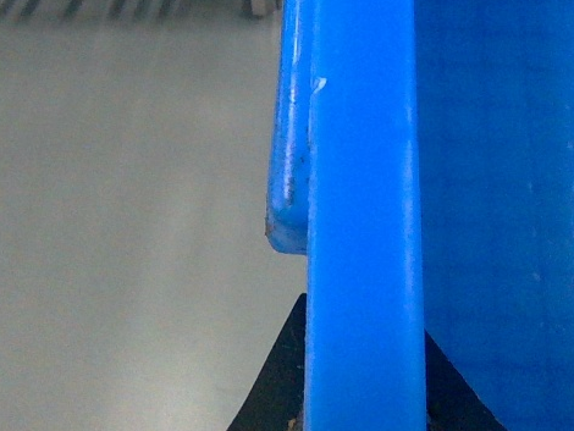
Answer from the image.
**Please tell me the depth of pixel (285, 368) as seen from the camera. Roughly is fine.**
8 centimeters

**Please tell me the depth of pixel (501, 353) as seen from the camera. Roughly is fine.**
21 centimeters

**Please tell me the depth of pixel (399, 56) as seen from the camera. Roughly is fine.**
7 centimeters

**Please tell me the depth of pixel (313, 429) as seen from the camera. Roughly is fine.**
6 centimeters

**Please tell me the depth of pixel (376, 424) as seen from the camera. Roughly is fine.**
6 centimeters

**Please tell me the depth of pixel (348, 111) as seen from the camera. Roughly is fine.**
7 centimeters

